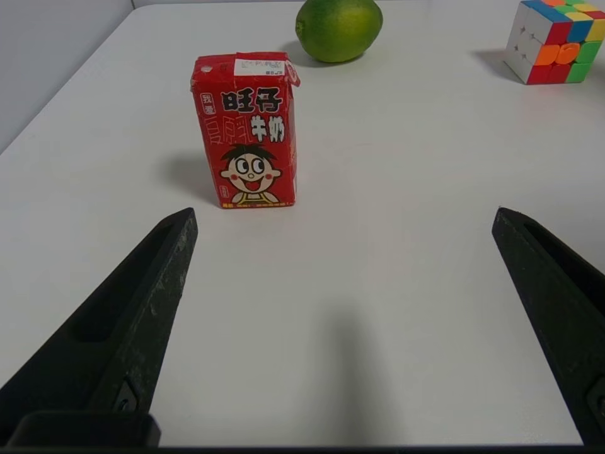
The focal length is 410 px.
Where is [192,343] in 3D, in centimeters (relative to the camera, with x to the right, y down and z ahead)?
(-5.1, 5.4, 19.1)

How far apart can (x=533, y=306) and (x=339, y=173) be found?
0.191m

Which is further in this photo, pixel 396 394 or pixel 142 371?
pixel 396 394

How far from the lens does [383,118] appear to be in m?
0.329

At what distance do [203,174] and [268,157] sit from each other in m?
0.075

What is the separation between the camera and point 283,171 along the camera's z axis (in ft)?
0.773

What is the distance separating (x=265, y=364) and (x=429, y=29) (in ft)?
1.442

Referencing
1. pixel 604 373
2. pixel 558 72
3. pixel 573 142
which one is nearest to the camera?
pixel 604 373

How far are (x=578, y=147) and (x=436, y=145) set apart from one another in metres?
0.104

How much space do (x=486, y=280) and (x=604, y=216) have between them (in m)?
0.098

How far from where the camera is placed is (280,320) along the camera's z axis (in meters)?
0.198

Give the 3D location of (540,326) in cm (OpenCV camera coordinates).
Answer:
(5.8, 2.4, 9.7)

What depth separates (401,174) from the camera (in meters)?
0.275

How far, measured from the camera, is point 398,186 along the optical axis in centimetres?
26.7

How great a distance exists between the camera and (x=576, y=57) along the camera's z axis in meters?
0.344

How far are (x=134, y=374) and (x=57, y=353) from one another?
0.046ft

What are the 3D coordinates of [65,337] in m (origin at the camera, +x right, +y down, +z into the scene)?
(-0.043, 0.020, 0.075)

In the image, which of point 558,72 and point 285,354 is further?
point 558,72

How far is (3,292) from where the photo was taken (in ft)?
0.714

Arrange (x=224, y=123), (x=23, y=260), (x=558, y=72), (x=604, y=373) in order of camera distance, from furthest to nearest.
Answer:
(x=558, y=72) → (x=23, y=260) → (x=224, y=123) → (x=604, y=373)

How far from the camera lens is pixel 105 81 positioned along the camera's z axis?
0.399 meters

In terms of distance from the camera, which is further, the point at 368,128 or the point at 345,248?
the point at 368,128

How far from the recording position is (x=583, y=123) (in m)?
0.313
